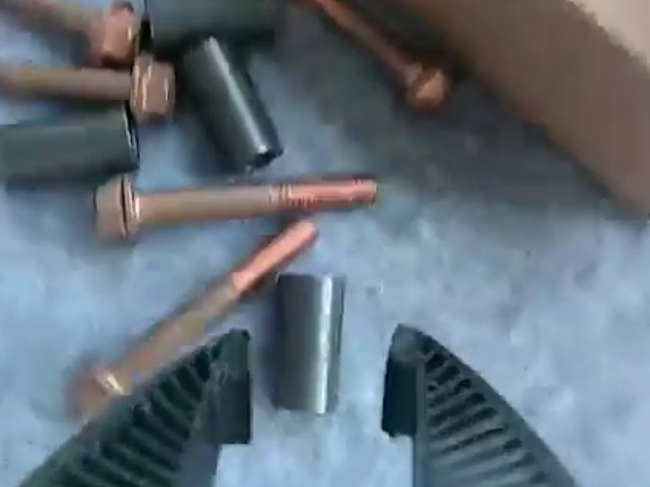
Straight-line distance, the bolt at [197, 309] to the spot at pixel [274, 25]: 84 millimetres.
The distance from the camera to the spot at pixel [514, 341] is 196 millimetres.
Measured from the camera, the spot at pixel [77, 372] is 187 millimetres away.
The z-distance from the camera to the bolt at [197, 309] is 183 millimetres.
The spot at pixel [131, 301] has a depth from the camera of 191 millimetres.
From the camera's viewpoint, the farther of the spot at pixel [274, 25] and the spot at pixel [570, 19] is the spot at pixel [274, 25].
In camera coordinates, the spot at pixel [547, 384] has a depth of 195 millimetres.
